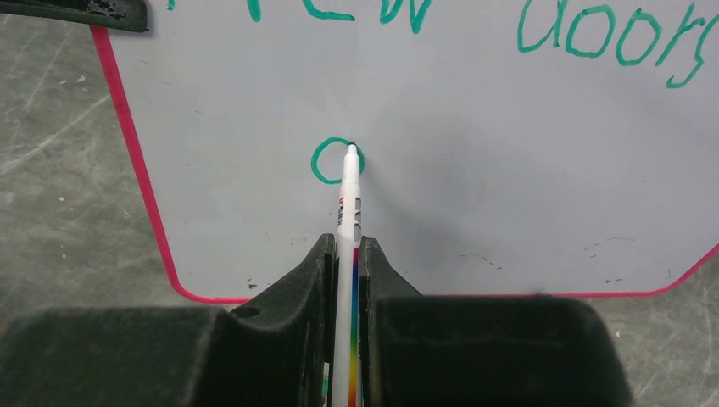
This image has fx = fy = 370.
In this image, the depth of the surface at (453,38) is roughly 6.5 inches.
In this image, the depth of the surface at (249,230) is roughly 9.1 inches.
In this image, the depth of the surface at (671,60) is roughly 7.1 inches.
